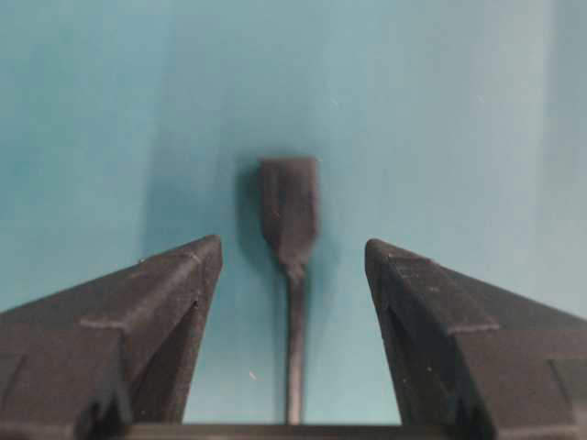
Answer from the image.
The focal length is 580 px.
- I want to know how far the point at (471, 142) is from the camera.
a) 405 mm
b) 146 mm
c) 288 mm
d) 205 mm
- d
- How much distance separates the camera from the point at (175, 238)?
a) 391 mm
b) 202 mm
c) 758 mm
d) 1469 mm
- b
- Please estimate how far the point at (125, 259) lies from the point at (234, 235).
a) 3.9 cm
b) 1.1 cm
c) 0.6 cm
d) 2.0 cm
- a
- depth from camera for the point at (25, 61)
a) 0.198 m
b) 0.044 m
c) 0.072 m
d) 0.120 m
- a
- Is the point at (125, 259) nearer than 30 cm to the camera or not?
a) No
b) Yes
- b
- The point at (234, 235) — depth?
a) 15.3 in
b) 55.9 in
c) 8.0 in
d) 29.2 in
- c
